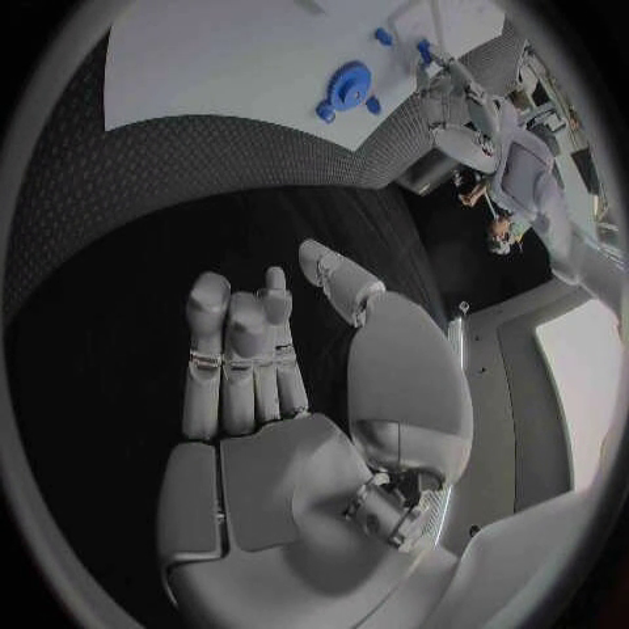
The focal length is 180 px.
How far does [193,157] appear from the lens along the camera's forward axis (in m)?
0.139

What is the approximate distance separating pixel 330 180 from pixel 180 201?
1.102ft

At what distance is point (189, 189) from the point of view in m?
0.171

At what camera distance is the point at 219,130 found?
13.2cm

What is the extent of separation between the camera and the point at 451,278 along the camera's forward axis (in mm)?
2209

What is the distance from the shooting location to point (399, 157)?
0.437 metres

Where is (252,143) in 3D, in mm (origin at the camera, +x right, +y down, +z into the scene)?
(-70, -170, 174)

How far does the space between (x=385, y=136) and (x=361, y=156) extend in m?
0.071

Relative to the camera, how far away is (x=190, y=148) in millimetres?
127

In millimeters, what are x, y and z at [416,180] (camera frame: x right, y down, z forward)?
(844, -846, 1086)

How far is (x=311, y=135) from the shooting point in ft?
0.702

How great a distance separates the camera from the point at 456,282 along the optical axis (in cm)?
220.8

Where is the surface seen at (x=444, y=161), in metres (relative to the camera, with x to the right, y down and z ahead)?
(1.024, -0.920, 0.900)

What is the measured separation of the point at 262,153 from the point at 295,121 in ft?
0.189

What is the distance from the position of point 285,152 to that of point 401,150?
403 millimetres

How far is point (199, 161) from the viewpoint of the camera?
0.149 meters
